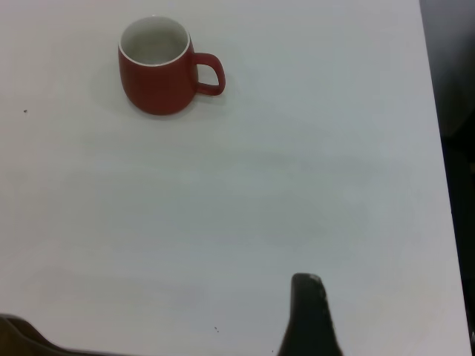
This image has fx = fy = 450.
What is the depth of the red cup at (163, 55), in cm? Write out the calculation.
True span ~ 11.3 cm
Edges: (148, 17), (185, 107)
Span in pixels = sqrt((185 - 148)**2 + (107 - 17)**2) = 97 px
Depth = focal length * true span / span in pixels = 450 * 11.3 / 97 = 52.4 cm
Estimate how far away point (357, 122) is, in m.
0.573
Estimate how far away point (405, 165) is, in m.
0.545
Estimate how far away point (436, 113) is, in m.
0.585
